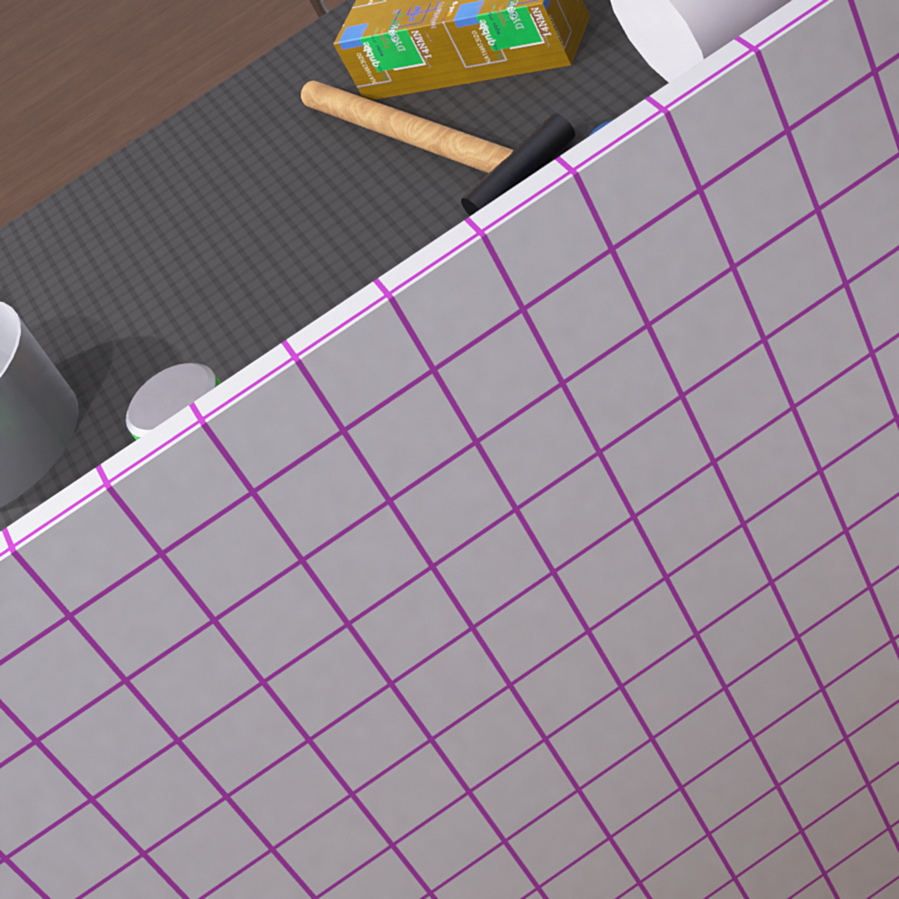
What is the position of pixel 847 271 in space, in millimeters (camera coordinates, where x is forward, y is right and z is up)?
(1028, 212, 95)

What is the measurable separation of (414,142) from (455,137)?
5.5 centimetres

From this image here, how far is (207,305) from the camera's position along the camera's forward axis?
65.56 inches

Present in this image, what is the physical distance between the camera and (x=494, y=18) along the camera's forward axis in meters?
1.669

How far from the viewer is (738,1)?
129.5cm

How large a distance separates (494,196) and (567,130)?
0.087 m

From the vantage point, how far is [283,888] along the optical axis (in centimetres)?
109.2

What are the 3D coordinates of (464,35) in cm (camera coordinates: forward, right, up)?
(169.3, 1.3, 36.4)

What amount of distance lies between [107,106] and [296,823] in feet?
9.996

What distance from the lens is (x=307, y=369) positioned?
3.018ft

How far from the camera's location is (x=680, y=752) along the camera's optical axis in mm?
1171

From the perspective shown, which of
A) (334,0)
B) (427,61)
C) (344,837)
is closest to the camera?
(344,837)

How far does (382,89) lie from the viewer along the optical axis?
5.807 ft

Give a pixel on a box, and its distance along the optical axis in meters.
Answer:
[455,41], 1.702 meters

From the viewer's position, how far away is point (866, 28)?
3.120 feet

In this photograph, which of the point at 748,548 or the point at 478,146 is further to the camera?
the point at 478,146

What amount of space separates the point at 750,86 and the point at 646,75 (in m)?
0.699

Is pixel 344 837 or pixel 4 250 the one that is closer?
pixel 344 837
